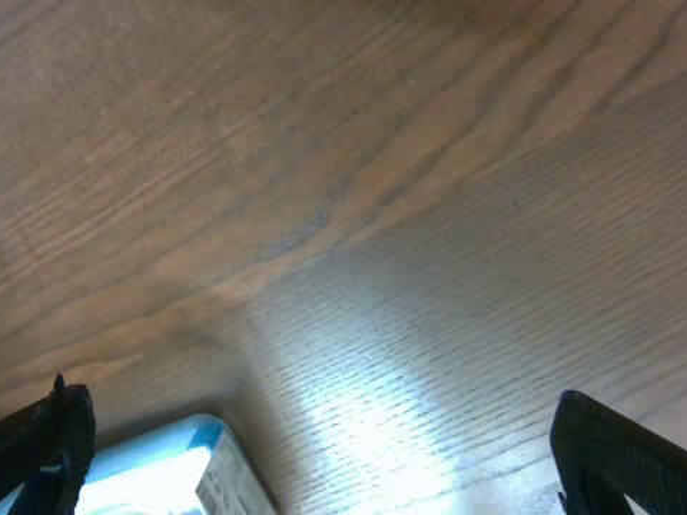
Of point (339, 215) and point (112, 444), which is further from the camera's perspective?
point (112, 444)

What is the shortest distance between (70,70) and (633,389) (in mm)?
360

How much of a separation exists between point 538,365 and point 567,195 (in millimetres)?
95

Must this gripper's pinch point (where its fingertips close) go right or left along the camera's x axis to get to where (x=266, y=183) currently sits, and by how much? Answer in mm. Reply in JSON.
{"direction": "left", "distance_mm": 38}

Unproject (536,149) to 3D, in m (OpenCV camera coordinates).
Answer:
(0.098, -0.055, 0.241)

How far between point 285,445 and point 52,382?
6.25 inches

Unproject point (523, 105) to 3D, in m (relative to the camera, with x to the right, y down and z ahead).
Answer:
(0.090, -0.077, 0.237)

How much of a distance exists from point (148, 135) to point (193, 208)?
0.157 feet

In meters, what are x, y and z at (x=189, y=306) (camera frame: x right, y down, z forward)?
(-0.093, 0.030, 0.275)

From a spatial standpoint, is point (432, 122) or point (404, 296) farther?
point (404, 296)

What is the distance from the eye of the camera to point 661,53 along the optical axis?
22.7 centimetres

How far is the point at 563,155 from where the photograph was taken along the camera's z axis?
0.24 meters

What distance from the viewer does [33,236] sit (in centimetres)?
27.4

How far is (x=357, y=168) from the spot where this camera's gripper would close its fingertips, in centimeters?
17.6

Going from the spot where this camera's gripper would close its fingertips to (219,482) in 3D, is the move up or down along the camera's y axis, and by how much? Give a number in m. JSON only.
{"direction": "down", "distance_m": 0.092}

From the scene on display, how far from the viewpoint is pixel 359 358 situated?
0.894 feet

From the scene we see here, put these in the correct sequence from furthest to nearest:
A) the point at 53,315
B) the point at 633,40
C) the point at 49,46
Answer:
the point at 53,315 > the point at 49,46 > the point at 633,40

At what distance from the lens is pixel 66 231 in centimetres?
27.2

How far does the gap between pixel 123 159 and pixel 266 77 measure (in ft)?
0.31

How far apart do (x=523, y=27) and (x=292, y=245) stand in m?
0.16

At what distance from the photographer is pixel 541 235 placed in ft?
0.82

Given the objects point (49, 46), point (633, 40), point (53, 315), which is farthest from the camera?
point (53, 315)

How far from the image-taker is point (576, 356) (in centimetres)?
26.1

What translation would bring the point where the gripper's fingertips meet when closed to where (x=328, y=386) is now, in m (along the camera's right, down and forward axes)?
(-0.005, 0.043, 0.183)

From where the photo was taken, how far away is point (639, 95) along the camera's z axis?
23.2cm

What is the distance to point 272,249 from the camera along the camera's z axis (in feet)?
0.86
